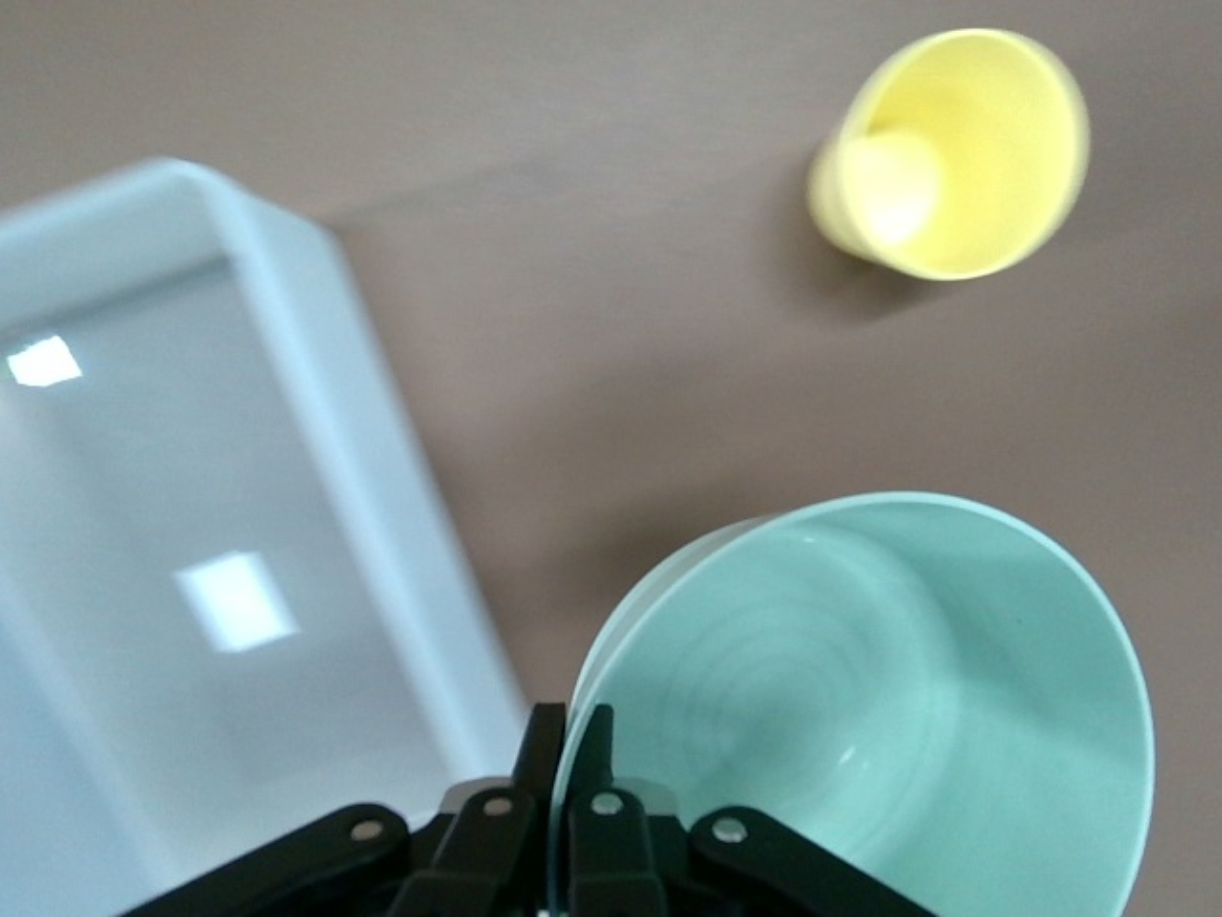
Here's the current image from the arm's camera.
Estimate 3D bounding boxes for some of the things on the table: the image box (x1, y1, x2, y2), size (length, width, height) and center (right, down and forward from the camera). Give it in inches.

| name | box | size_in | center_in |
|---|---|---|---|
| yellow cup | [808, 29, 1088, 281] | [3.1, 2.9, 2.7] | [4.8, -4.3, 11.0] |

